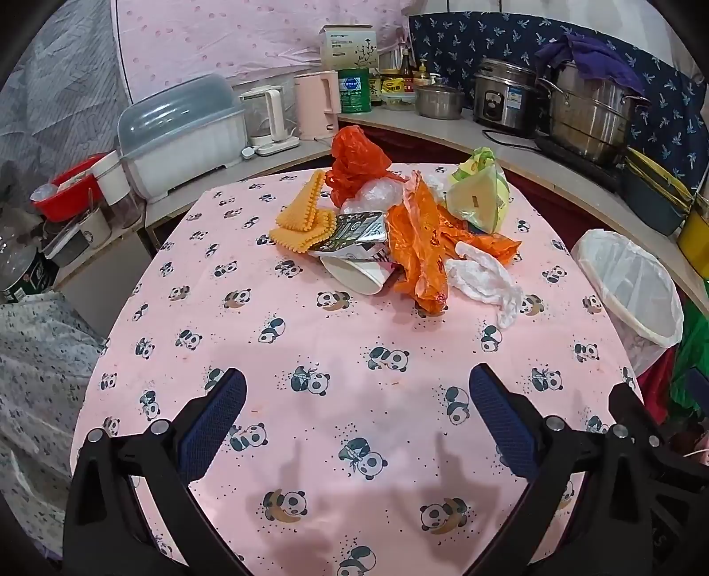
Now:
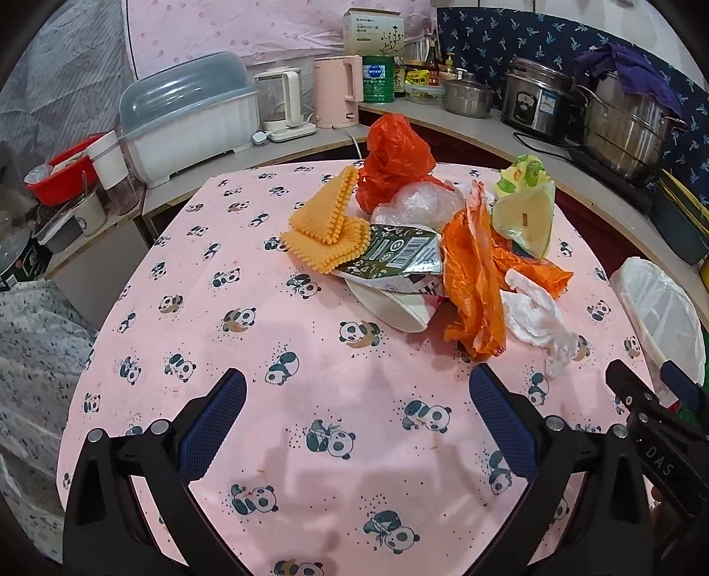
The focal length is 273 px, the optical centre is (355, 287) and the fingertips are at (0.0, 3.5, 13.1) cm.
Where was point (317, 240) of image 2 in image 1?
[297, 230]
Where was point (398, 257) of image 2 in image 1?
[354, 232]
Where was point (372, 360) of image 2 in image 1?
[343, 318]
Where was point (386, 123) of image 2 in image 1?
[344, 134]
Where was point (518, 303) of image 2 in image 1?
[467, 268]
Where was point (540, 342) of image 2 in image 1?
[490, 299]
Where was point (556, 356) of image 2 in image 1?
[506, 310]
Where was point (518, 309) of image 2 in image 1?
[467, 273]
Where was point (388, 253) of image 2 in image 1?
[349, 232]
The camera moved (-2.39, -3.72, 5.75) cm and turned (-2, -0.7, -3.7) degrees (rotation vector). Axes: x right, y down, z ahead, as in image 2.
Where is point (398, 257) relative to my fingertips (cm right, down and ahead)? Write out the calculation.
Same point in image 1: (354, 232)
Lens distortion: small
With the camera's turn undone = (354, 232) rotated by (2, 0.7, 3.7) degrees = (361, 222)
Parallax in x = 361 - 398 = -37 px
Pixels from centre = 361 - 355 = 6 px
Depth = (focal length * move right - pixels from centre * move ahead) / parallax = (273 * (-2.39) - 6 * 5.75) / (-37) = (-652.47 - 34.5) / (-37) = -686.97 / (-37) = 18.6 cm
Right of the camera = (x - centre x) * depth / focal length = (398 - 355) * 18.6 / 273 = 2.9 cm
Down from the camera = (y - centre y) * depth / focal length = (257 - 287) * 18.6 / 273 = -2.0 cm
Offset = (right, down, depth) - fingertips = (2.9, -2.0, 18.6) - (0.0, 3.5, 13.1) = (2.9, -5.5, 5.5) cm
If I closed now, would that point be between the fingertips? no
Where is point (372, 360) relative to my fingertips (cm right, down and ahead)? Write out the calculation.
Same point in image 1: (343, 318)
Lens distortion: small
With the camera's turn undone = (343, 318) rotated by (2, 0.7, 3.7) degrees = (345, 308)
Parallax in y = 308 - 360 = -52 px
Pixels from centre = 308 - 287 = 21 px
Depth = (focal length * move down - pixels from centre * move ahead) / parallax = (273 * (-3.72) - 21 * 5.75) / (-52) = (-1015.56 - 120.75) / (-52) = -1136.31 / (-52) = 21.9 cm
Right of the camera = (x - centre x) * depth / focal length = (372 - 355) * 21.9 / 273 = 1.4 cm
Down from the camera = (y - centre y) * depth / focal length = (360 - 287) * 21.9 / 273 = 5.9 cm
Offset = (right, down, depth) - fingertips = (1.4, 5.9, 21.9) - (0.0, 3.5, 13.1) = (1.4, 2.4, 8.8) cm
If I closed now, would that point be between the fingertips? no
